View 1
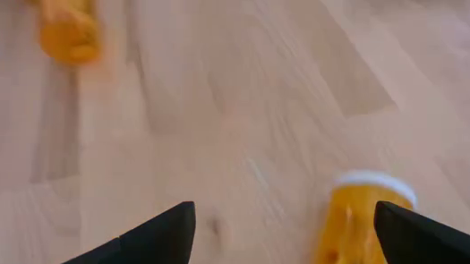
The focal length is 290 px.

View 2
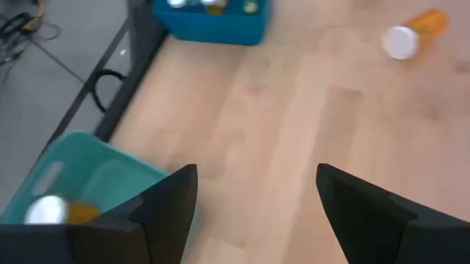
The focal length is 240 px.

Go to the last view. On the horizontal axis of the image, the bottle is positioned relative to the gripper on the right.
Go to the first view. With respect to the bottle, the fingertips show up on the right side of the frame.
